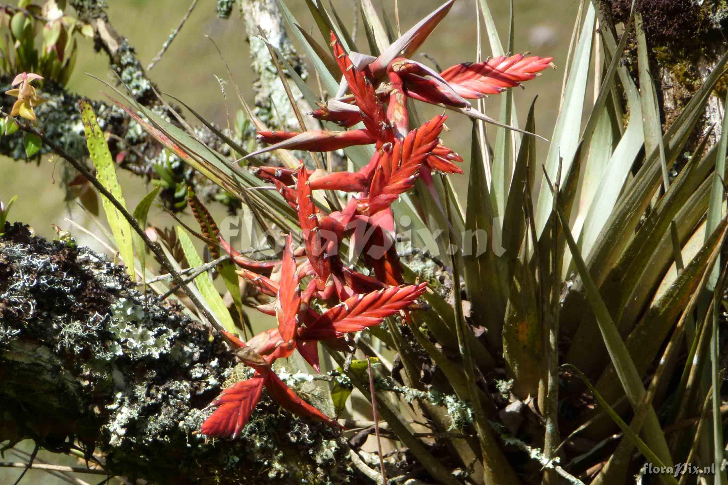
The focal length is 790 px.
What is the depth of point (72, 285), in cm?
73.1
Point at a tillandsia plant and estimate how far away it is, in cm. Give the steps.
Pixel: (356, 214)
Edges: (234, 435), (449, 5)
Size in pixels = √((449 − 234)² + (435 − 5)²) = 481 px
Physical size ≈ 36.1 cm
Depth = focal length × physical size / size in pixels = 790 × 36.1 / 481 = 59.3 cm
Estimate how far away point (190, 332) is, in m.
0.785
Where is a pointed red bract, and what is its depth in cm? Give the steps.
Pixel: (289, 297)
Edges: (286, 356), (289, 234)
Size in pixels = √((289 − 286)² + (356 − 234)²) = 122 px
Physical size ≈ 9.0 cm
Depth = focal length × physical size / size in pixels = 790 × 9.0 / 122 = 58.3 cm
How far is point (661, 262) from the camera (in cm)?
74.5
